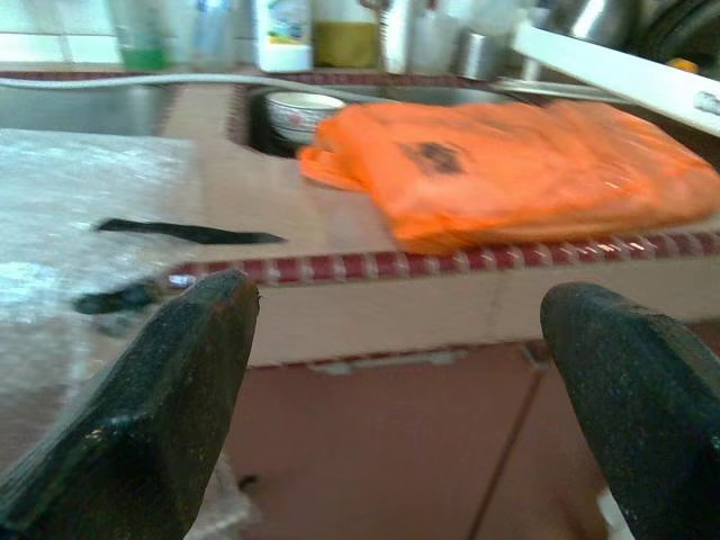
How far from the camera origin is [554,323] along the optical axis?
9.9 centimetres

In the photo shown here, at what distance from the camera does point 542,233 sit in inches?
11.65

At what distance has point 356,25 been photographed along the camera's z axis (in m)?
0.72

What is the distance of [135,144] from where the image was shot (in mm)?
337

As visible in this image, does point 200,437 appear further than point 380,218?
No

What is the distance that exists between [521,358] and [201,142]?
0.36 metres

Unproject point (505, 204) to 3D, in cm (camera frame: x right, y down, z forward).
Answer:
(8.9, -3.5, 27.9)

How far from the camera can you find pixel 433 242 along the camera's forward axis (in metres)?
0.28

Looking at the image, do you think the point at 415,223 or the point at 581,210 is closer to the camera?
the point at 415,223

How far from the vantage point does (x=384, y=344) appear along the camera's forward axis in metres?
0.32

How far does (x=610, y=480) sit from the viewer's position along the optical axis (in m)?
0.08

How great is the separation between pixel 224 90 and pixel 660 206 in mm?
505

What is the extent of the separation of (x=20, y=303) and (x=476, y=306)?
0.869 ft

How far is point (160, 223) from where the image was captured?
0.28 m

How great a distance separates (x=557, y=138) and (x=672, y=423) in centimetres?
31.2

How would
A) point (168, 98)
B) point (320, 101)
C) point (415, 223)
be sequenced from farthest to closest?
point (320, 101), point (168, 98), point (415, 223)

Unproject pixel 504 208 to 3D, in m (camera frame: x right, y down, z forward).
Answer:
(0.088, -0.032, 0.279)

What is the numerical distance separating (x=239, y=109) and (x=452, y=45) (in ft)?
1.27

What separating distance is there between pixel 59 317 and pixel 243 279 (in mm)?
194

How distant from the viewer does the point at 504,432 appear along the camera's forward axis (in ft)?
1.68

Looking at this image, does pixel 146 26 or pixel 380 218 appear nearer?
pixel 380 218

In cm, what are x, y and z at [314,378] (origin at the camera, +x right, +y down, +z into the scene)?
(-4.1, 10.1, 38.6)

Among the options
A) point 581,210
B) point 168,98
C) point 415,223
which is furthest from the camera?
point 168,98
